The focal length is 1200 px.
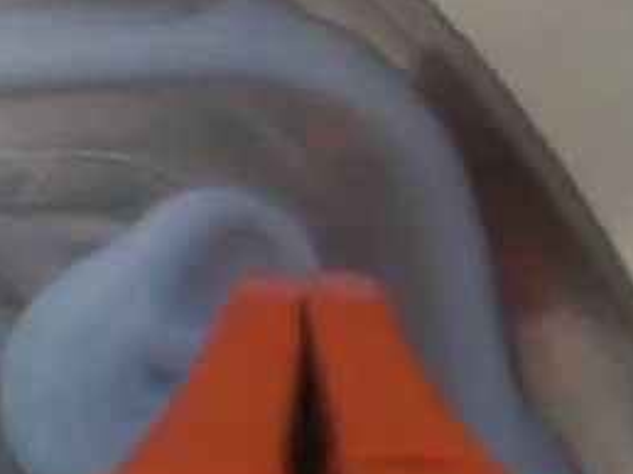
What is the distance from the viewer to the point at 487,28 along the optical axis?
0.140 meters

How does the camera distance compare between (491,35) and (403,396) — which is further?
(491,35)

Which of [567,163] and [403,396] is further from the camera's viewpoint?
[567,163]

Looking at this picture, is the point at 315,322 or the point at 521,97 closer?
the point at 315,322

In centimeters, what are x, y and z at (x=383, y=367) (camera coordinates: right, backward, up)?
(0.6, -10.2, -1.0)

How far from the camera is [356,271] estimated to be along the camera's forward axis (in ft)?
0.446

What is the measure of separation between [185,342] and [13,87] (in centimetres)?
3.3

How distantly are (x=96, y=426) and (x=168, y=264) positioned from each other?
0.059 ft

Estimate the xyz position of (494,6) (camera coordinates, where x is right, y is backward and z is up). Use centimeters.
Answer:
(2.1, -14.1, 2.7)

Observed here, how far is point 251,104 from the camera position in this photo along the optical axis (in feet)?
0.437

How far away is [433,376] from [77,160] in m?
0.046

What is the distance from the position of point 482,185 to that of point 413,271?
0.012 m

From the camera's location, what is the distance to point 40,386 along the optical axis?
0.130m

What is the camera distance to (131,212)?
0.132 meters

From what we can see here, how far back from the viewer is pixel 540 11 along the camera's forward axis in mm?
142

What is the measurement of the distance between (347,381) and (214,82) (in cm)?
4.6

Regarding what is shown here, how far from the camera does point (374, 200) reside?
135 mm

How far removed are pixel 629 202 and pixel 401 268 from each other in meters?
0.030

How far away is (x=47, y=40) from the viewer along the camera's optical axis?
0.129 m

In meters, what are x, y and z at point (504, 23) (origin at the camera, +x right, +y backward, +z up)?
(0.022, -0.141, 0.025)

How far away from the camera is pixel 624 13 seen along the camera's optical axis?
0.144 meters
